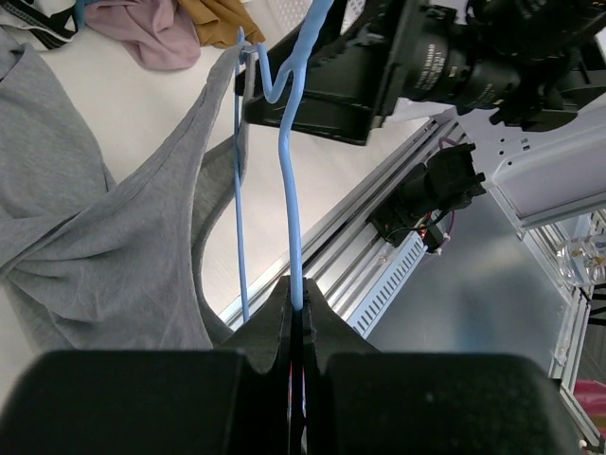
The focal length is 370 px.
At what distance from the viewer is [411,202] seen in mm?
611

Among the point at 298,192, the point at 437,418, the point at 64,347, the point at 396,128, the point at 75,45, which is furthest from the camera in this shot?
the point at 396,128

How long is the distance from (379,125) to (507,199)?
732mm

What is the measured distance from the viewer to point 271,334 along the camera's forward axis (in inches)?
3.29

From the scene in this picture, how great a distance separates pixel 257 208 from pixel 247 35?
0.891 ft

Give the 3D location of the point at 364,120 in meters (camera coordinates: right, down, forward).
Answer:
(0.039, -0.072, 0.242)

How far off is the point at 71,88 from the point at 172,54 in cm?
13.1

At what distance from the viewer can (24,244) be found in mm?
306

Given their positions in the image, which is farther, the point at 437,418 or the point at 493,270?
the point at 493,270

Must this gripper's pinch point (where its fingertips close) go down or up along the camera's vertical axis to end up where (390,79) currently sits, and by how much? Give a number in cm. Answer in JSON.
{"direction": "up", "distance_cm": 11.1}

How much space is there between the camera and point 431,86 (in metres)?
0.25

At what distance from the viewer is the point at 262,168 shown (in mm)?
519

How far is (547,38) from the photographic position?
222 millimetres

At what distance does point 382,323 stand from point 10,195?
1.550 ft

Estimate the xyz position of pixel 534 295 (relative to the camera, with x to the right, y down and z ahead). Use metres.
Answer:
(0.503, 0.141, 0.799)

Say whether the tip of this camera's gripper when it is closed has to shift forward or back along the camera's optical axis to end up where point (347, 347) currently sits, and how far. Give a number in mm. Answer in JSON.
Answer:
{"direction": "back", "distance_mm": 69}

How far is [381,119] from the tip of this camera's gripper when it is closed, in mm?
141

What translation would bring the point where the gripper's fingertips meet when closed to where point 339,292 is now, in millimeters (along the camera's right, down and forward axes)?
(52, 68, 377)

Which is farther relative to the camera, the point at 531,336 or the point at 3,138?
the point at 531,336

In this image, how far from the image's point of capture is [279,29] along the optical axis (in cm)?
61.3

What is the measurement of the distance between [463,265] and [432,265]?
90 mm

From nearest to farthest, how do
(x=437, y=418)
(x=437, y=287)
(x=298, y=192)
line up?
1. (x=437, y=418)
2. (x=298, y=192)
3. (x=437, y=287)

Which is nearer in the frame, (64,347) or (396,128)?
(64,347)

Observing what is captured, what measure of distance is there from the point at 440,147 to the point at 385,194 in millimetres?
230

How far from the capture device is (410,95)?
0.26 metres

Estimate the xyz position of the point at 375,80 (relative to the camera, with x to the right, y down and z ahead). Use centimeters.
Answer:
(4.4, -9.3, 22.7)

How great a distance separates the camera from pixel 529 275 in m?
0.81
